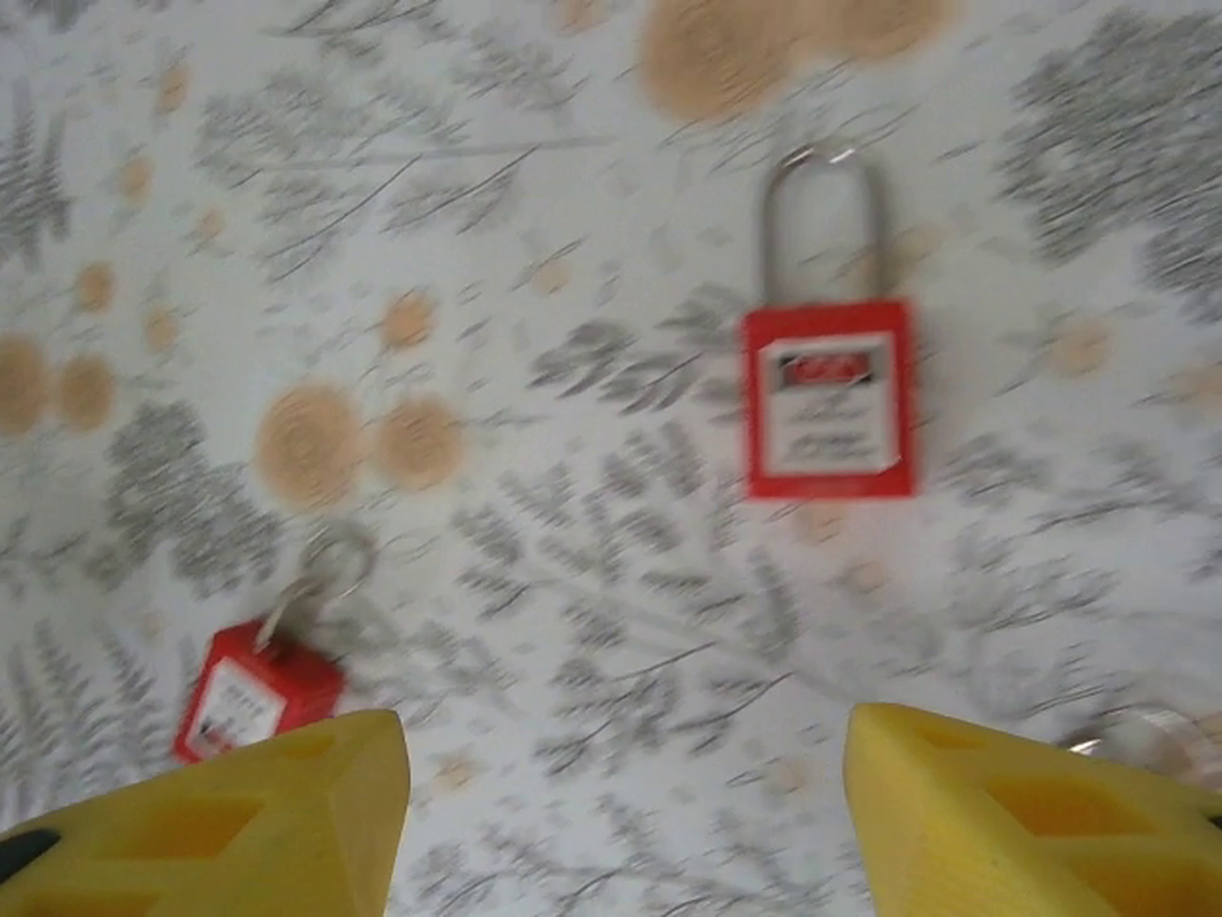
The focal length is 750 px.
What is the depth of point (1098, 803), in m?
0.069
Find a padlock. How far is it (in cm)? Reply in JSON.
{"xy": [829, 367], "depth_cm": 16.9}
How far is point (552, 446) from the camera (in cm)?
21.3
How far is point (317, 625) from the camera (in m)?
0.238
